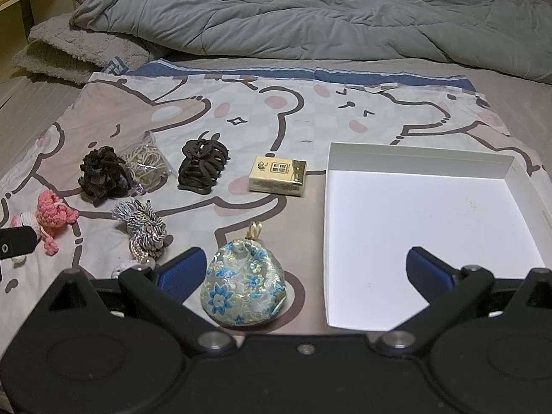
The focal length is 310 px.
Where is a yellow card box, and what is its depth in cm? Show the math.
Position in the image: (278, 175)
Edges: (250, 173), (305, 179)
Size in pixels = √((305 - 250)² + (179 - 173)²) = 55 px
True size ≈ 7.6 cm
Distance = focal length · true size / size in pixels = 310 · 7.6 / 55 = 42.8 cm
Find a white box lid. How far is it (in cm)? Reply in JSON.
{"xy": [547, 219], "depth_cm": 34.6}
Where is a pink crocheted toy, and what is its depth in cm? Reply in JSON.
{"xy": [55, 213], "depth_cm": 32.6}
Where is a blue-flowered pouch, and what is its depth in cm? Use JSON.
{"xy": [243, 287], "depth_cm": 29.2}
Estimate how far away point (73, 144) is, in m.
0.489
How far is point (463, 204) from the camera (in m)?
0.425
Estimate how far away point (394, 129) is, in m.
0.564
